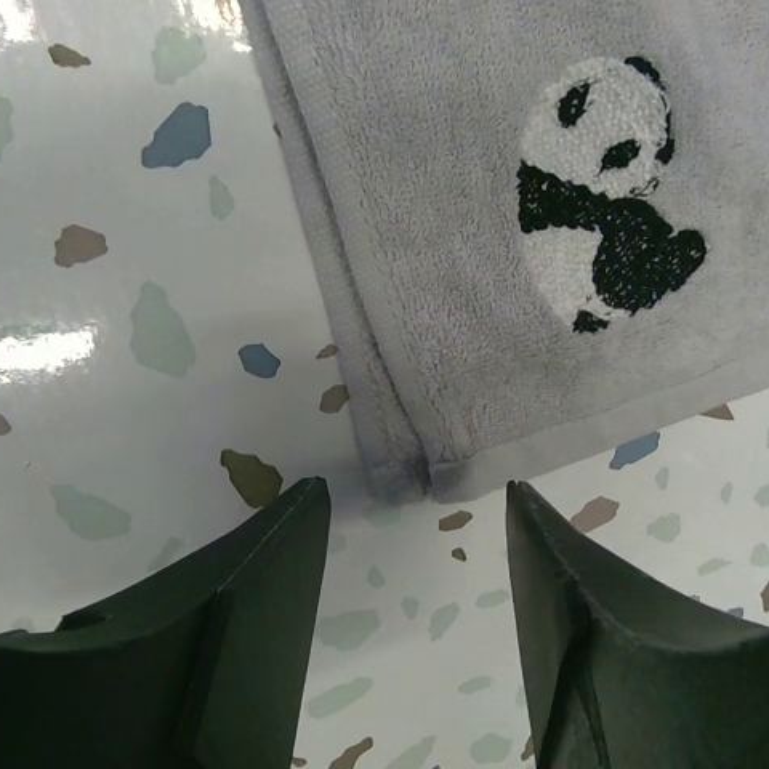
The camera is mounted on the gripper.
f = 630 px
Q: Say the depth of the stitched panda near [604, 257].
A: 16.6 cm
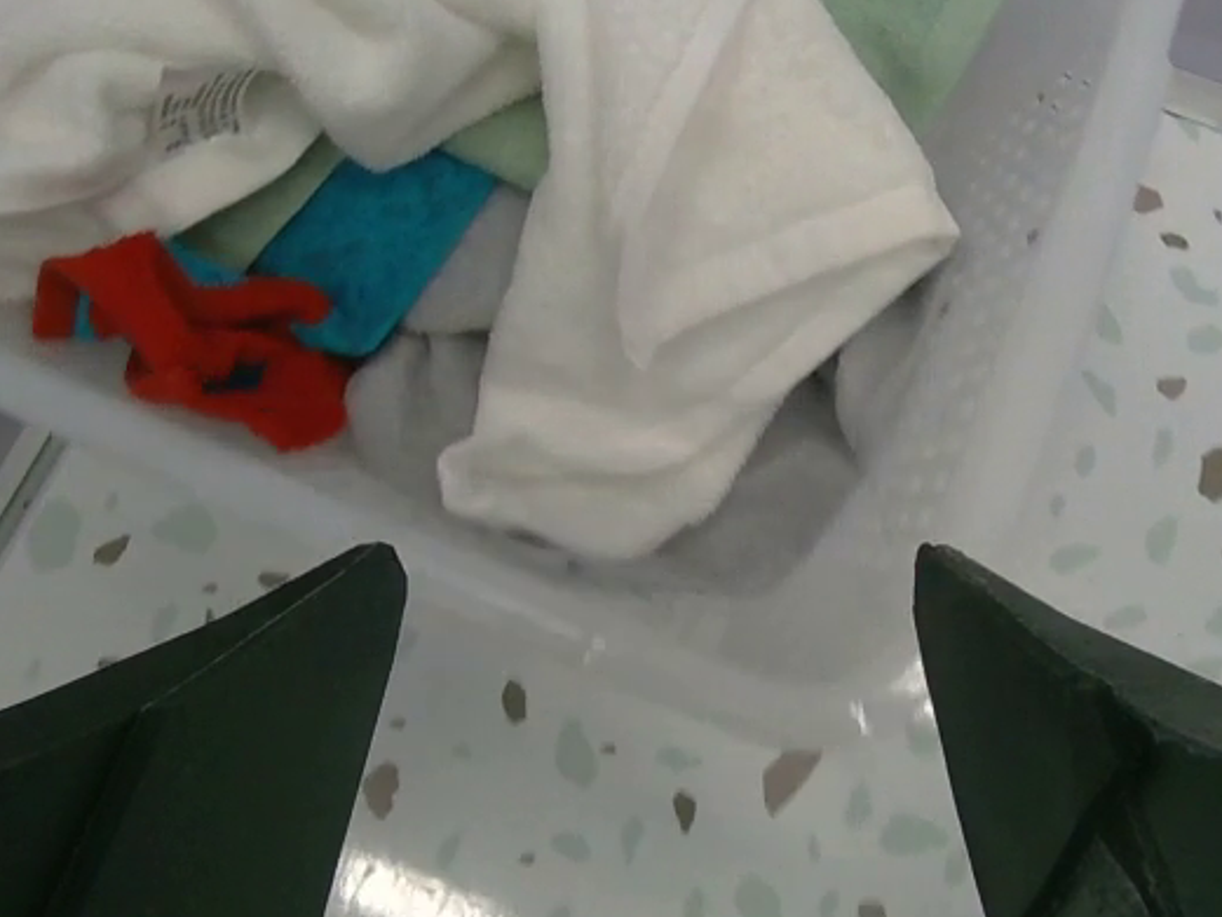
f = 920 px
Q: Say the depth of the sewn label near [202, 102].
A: 23.2 cm
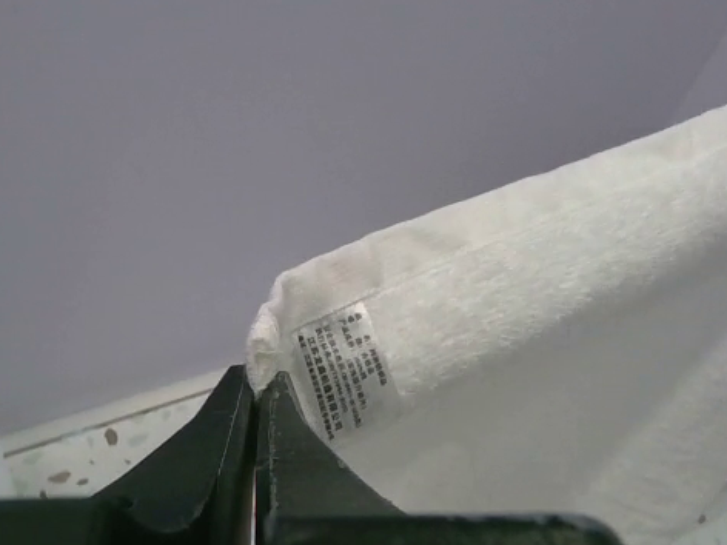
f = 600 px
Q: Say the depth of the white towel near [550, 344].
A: 19.5 cm
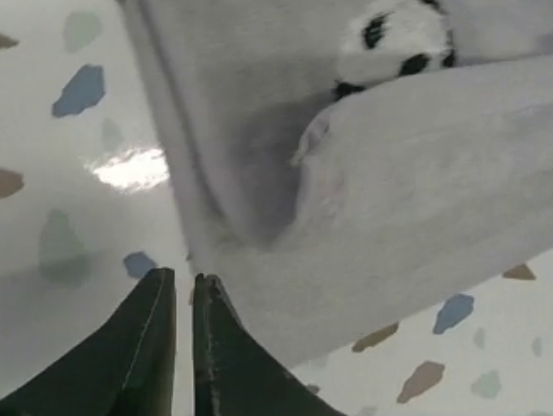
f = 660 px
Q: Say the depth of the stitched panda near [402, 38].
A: 18.5 cm
